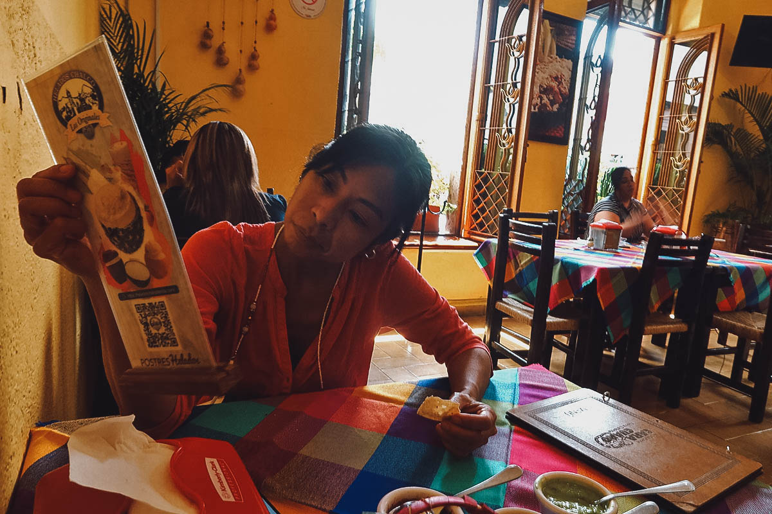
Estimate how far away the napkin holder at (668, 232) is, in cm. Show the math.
Edge pixels: (651, 229), (686, 236)
Physical size across the view ≈ 23.4 cm
Size in the image = sqrt((686 - 651)^2 + (236 - 229)^2) = 36 px
Focal length ≈ 490 px
Depth = focal length * physical size / size in the image = 490 * 23.4 / 36 = 318.5 cm
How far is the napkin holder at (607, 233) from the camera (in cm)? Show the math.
Edge pixels: (588, 233), (621, 233)
Physical size across the view ≈ 21.7 cm
Size in the image = 621 - 588 = 33 px
Depth = focal length * physical size / size in the image = 490 * 21.7 / 33 = 322.2 cm
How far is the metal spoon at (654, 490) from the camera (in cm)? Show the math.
Edge pixels: (594, 501), (695, 488)
Physical size across the view ≈ 13.4 cm
Size in the image = sqrt((695 - 594)^2 + (501 - 488)^2) = 102 px
Depth = focal length * physical size / size in the image = 490 * 13.4 / 102 = 64.4 cm
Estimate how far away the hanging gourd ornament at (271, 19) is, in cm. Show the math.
Edge pixels: (273, 8), (270, 33)
Physical size across the view ≈ 19.6 cm
Size in the image = sqrt((273 - 270)^2 + (33 - 8)^2) = 25 px
Depth = focal length * physical size / size in the image = 490 * 19.6 / 25 = 384.2 cm
